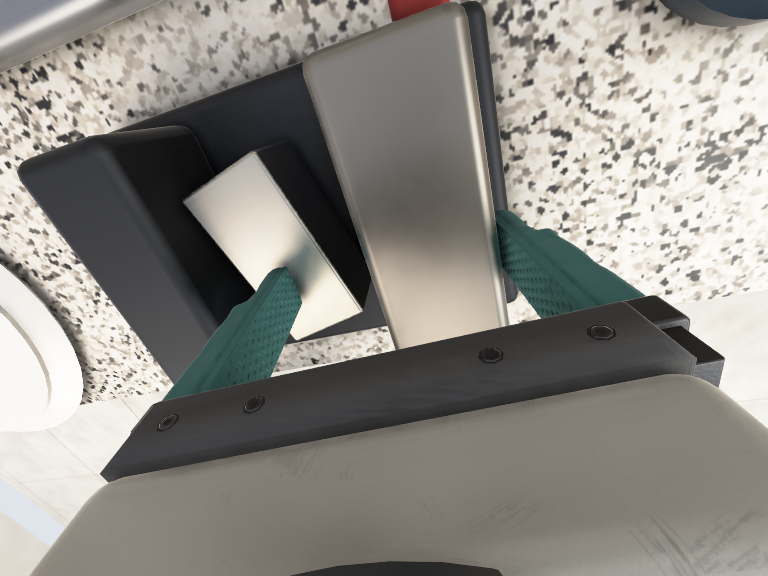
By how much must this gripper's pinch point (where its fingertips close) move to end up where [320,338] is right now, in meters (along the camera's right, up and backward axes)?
(-0.059, -0.059, -0.117)

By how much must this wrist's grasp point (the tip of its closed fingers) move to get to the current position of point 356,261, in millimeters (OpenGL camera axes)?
(-20, 2, -34)

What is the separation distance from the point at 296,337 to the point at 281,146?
110 millimetres

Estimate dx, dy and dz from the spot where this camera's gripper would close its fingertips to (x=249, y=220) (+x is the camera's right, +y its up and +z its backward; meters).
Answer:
(-0.072, 0.020, 0.010)

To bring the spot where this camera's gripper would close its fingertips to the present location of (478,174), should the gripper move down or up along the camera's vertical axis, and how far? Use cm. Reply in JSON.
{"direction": "up", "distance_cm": 2.9}

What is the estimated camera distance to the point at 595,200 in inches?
8.91

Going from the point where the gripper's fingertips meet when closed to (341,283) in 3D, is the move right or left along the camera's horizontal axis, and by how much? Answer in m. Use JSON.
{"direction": "left", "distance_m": 0.026}

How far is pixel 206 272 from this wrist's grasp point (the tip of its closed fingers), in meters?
0.10

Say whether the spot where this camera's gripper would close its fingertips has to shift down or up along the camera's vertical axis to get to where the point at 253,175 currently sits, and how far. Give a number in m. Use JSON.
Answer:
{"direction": "up", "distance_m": 0.039}

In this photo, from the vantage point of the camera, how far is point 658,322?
0.249 feet

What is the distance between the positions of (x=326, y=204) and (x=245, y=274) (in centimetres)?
6.4

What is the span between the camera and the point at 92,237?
0.527 ft

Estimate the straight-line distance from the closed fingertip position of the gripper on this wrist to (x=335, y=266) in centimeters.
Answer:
3.0

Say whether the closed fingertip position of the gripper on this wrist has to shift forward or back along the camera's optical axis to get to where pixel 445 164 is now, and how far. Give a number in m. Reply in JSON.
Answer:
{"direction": "back", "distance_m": 0.053}

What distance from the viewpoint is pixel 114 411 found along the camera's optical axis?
1.76 meters

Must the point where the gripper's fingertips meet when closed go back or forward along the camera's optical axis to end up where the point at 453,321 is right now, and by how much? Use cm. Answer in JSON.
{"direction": "back", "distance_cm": 1.9}

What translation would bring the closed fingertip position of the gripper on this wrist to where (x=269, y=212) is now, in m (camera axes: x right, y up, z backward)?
(-0.060, 0.023, 0.013)

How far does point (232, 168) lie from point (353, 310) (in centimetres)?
9.5

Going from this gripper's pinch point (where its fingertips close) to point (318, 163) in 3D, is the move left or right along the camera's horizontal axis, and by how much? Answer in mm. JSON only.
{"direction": "left", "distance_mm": 42}

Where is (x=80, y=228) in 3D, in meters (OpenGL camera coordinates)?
(-0.140, 0.027, -0.159)
